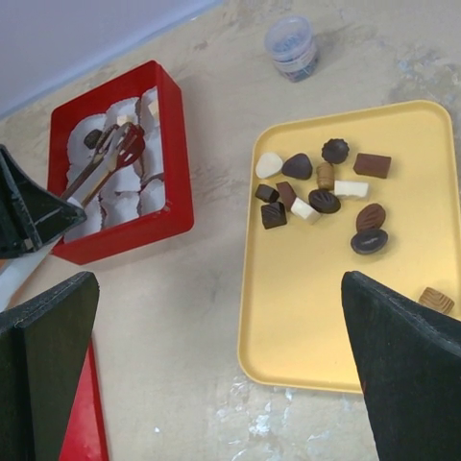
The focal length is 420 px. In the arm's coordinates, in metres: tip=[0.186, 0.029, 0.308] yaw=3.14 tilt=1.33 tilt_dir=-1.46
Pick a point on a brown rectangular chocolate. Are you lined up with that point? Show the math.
Brown rectangular chocolate: at (372, 165)
Where the gripper would land if it went straight down: (353, 364)
Offset right in the image ≈ 0.048 m
Offset up in the image ≈ 0.199 m
Image right, in the arm's axes = (cos(yaw), sin(yaw)) = (cos(3.14), sin(3.14)) = (-1.000, 0.002)
Image up, in the arm's axes = (-sin(yaw), cos(yaw)) = (-0.002, -1.000)
Move = offset right × image right + offset up × image up = 0.048 × (-1.000, 0.002) + 0.199 × (-0.002, -1.000) = (-0.048, -0.199) m
Target = tip + move = (0.186, 0.029) + (-0.048, -0.199) = (0.138, -0.170) m
Distance to move = √((-0.048)² + (-0.199)²) = 0.205 m
Lined up (within 0.02 m)? 0.205 ≥ 0.02, so no
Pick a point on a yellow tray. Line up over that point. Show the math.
Yellow tray: at (292, 335)
Where the gripper would land if it went straight down: (353, 364)
Offset right in the image ≈ -0.058 m
Offset up in the image ≈ 0.033 m
Image right, in the arm's axes = (cos(yaw), sin(yaw)) = (cos(3.14), sin(3.14)) = (-1.000, 0.002)
Image up, in the arm's axes = (-sin(yaw), cos(yaw)) = (-0.002, -1.000)
Move = offset right × image right + offset up × image up = -0.058 × (-1.000, 0.002) + 0.033 × (-0.002, -1.000) = (0.058, -0.033) m
Target = tip + move = (0.186, 0.029) + (0.058, -0.033) = (0.244, -0.004) m
Distance to move = √(0.058² + (-0.033)²) = 0.067 m
Lined up before the move (within 0.02 m)? 0.067 ≥ 0.02, so no
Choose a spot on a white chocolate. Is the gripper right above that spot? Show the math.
White chocolate: at (303, 211)
Where the gripper would land if it went straight down: (353, 364)
Offset right in the image ≈ -0.028 m
Offset up in the image ≈ 0.157 m
Image right, in the arm's axes = (cos(yaw), sin(yaw)) = (cos(3.14), sin(3.14)) = (-1.000, 0.002)
Image up, in the arm's axes = (-sin(yaw), cos(yaw)) = (-0.002, -1.000)
Move = offset right × image right + offset up × image up = -0.028 × (-1.000, 0.002) + 0.157 × (-0.002, -1.000) = (0.028, -0.157) m
Target = tip + move = (0.186, 0.029) + (0.028, -0.157) = (0.214, -0.128) m
Distance to move = √(0.028² + (-0.157)²) = 0.159 m
Lined up (within 0.02 m)? 0.159 ≥ 0.02, so no
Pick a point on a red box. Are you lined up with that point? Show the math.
Red box: at (165, 223)
Where the gripper would land if it went straight down: (353, 364)
Offset right in the image ≈ -0.195 m
Offset up in the image ≈ 0.173 m
Image right, in the arm's axes = (cos(yaw), sin(yaw)) = (cos(3.14), sin(3.14)) = (-1.000, 0.002)
Image up, in the arm's axes = (-sin(yaw), cos(yaw)) = (-0.002, -1.000)
Move = offset right × image right + offset up × image up = -0.195 × (-1.000, 0.002) + 0.173 × (-0.002, -1.000) = (0.195, -0.173) m
Target = tip + move = (0.186, 0.029) + (0.195, -0.173) = (0.381, -0.144) m
Distance to move = √(0.195² + (-0.173)²) = 0.261 m
Lined up (within 0.02 m)? 0.261 ≥ 0.02, so no
